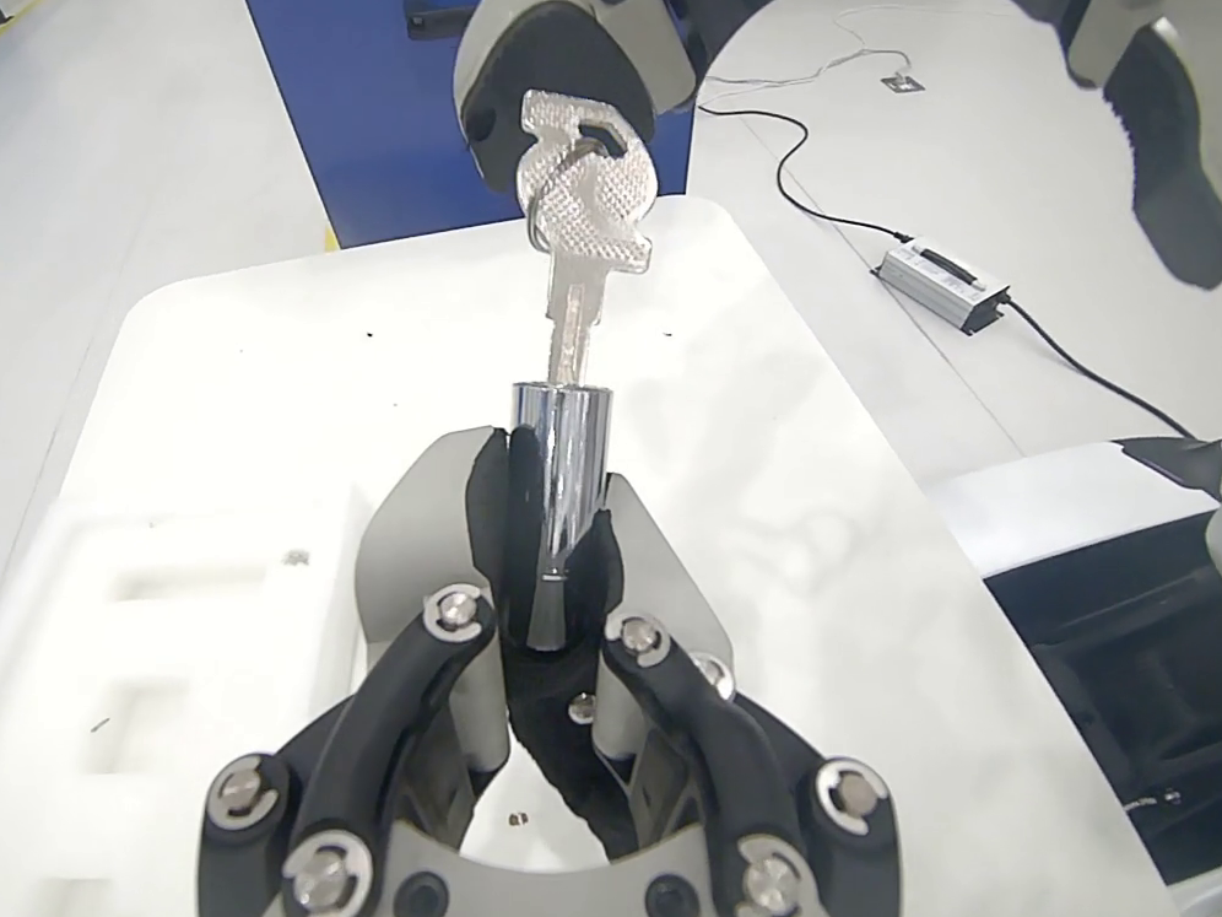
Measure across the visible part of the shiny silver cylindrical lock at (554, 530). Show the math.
Actual size ≈ 4.9 cm
Edges: (547, 650), (563, 384)
Size in pixels = √((563 - 547)² + (650 - 384)²) = 266 px
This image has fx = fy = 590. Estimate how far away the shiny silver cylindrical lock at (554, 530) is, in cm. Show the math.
Distance from the camera = focal length × actual size / size in pixels = 590 × 4.9 / 266 = 10.9 cm
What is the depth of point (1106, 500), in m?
0.65
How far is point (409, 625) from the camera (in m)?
0.08
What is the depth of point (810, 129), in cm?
191.5
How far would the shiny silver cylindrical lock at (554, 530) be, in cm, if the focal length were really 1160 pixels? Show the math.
Distance from the camera = focal length × actual size / size in pixels = 1160 × 4.9 / 266 = 21.4 cm
